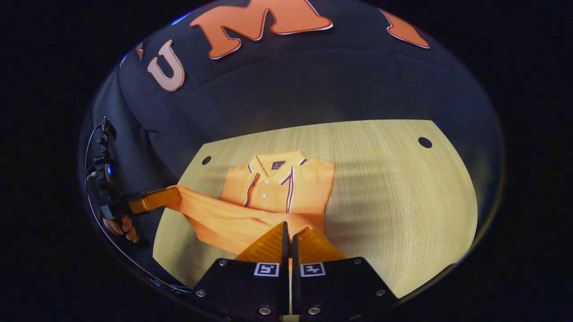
Input: Of the table located at x=403, y=192 and the point at x=339, y=123, which lies nearer to the camera?
Output: table located at x=403, y=192
Input: Tell me if the shirt located at x=277, y=188 is beyond 850 millimeters from the camera.
Output: no
Input: In terms of distance from the camera, does the point at x=180, y=126 exceed the point at x=347, y=104?
Output: yes
Input: How far does the table located at x=403, y=192 sit from the point at x=339, y=123, in millimeters?
Output: 349
Input: In this image, is the point at x=184, y=208 over 140 millimeters away from the camera?
Output: yes
Input: In this picture, how far from the camera is the point at x=384, y=219, in millimeters?
Output: 230
Input: The point at x=268, y=110: less than 240 millimeters from camera?
Output: no
Input: camera to the point at x=294, y=137 distance pls
Give it in millimeters.
Output: 505
